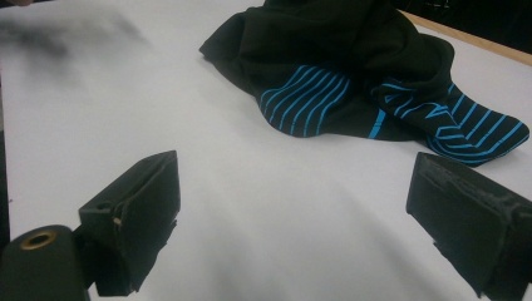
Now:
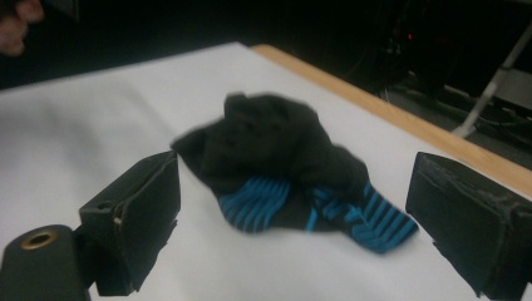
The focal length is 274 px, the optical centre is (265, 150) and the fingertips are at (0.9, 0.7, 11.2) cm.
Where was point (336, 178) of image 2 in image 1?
[418, 64]
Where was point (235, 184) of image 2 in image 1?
[282, 74]
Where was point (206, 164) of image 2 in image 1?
[246, 43]
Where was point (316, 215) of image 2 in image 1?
[385, 115]
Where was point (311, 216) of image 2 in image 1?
[378, 117]
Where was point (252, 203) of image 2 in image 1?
[305, 97]
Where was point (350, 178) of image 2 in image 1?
[437, 65]
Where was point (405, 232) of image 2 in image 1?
[509, 139]
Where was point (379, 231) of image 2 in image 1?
[472, 136]
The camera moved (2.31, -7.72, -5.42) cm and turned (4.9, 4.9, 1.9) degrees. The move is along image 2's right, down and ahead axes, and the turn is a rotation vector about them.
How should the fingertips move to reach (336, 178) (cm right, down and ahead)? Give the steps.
In image 1: (418, 64)
Lens distortion: small
With the camera's turn undone = (418, 64) rotated by (-4.9, -4.9, -1.9) degrees = (383, 88)
Shift in y = 88 - 178 = -90 px
Pixels from centre = 88 - 150 = -62 px
Depth = (focal length · move down - pixels from centre · move ahead) / shift = (274 · (-7.72) - (-62) · (-5.42)) / (-90) = (-2115.28 - 336.04) / (-90) = -2451.32 / (-90) = 27.2 cm
Right of the camera = (x - centre x) · depth / focal length = (336 - 265) · 27.2 / 274 = 7.0 cm
Down from the camera = (y - centre y) · depth / focal length = (178 - 150) · 27.2 / 274 = 2.8 cm
Offset = (right, down, depth) - fingertips = (7.0, 2.8, 27.2) - (0.9, 0.7, 11.2) = (6.1, 2.1, 16.0) cm
Between the fingers? no
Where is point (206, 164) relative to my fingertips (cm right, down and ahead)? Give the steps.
In image 1: (246, 43)
Lens distortion: small
With the camera's turn undone = (246, 43) rotated by (-4.9, -4.9, -1.9) degrees = (220, 69)
Shift in y = 69 - 164 = -95 px
Pixels from centre = 69 - 150 = -81 px
Depth = (focal length · move down - pixels from centre · move ahead) / shift = (274 · (-7.72) - (-81) · (-5.42)) / (-95) = (-2115.28 - 439.02) / (-95) = -2554.3 / (-95) = 26.9 cm
Right of the camera = (x - centre x) · depth / focal length = (206 - 265) · 26.9 / 274 = -5.8 cm
Down from the camera = (y - centre y) · depth / focal length = (164 - 150) · 26.9 / 274 = 1.4 cm
Offset = (right, down, depth) - fingertips = (-5.8, 1.4, 26.9) - (0.9, 0.7, 11.2) = (-6.7, 0.7, 15.7) cm
Between the fingers? no
